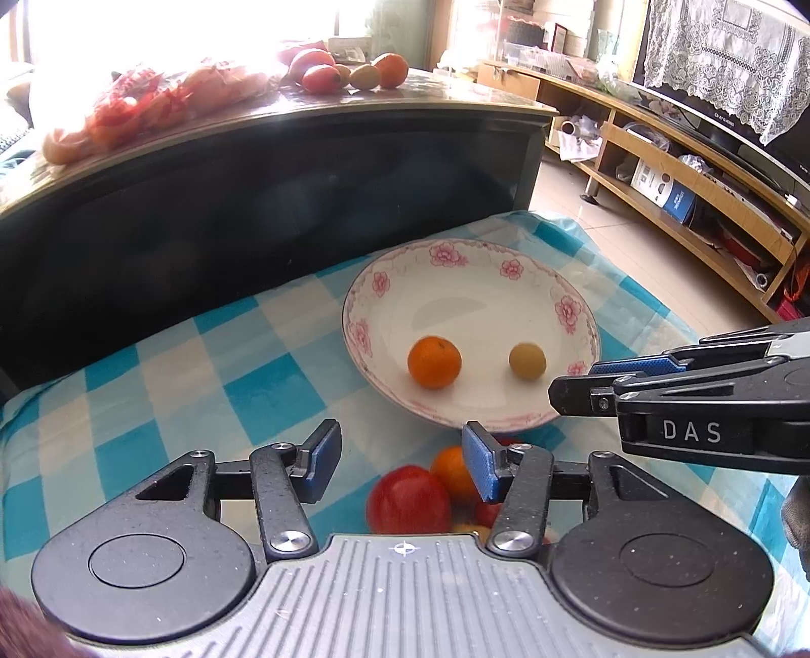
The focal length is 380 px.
Is the small yellow-brown fruit at (527,359)'s width bigger than 5 centimeters? True or false?
false
